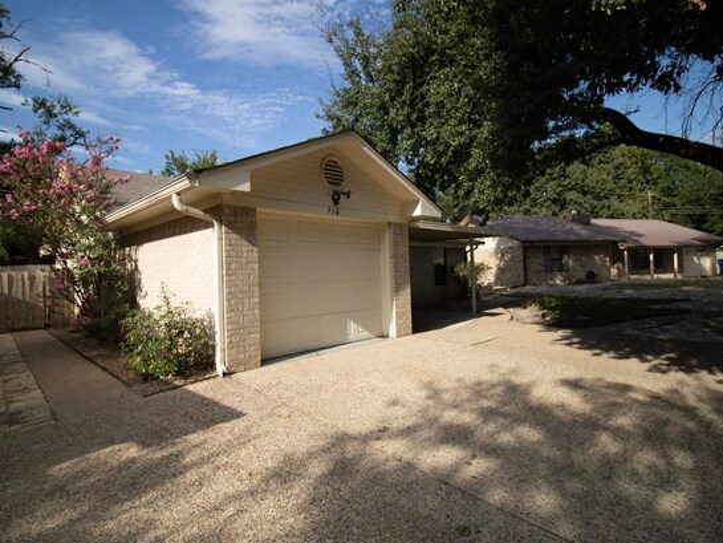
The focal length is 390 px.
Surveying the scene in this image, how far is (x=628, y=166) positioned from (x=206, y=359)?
46646mm

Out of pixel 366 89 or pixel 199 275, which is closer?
pixel 199 275

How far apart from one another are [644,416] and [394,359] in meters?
3.48

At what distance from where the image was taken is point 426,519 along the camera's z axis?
261cm

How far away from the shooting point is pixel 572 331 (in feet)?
30.7

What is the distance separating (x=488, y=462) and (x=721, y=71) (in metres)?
6.70

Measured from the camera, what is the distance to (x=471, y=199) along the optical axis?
42.1 ft

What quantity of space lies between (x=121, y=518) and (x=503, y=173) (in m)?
7.18

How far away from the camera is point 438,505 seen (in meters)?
2.77

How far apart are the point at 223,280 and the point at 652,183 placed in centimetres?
5474

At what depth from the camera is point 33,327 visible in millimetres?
11335

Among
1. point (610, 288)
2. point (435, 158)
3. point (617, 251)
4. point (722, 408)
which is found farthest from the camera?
point (617, 251)

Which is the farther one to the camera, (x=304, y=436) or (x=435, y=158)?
(x=435, y=158)

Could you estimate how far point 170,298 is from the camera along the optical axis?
23.3 feet

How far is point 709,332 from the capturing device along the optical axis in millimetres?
8798

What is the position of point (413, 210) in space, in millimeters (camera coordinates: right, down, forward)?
(1113, -1340, 8709)

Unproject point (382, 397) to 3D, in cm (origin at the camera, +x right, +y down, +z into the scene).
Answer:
(25, 158, 495)

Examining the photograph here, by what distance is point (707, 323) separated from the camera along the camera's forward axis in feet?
32.6

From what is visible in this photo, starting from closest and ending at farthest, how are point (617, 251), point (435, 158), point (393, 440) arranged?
point (393, 440)
point (435, 158)
point (617, 251)

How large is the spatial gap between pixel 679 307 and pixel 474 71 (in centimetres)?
1012

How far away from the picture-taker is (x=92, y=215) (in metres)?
8.45

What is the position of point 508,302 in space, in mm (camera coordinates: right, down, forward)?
(5888, 1231, 16201)

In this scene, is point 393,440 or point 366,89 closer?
point 393,440
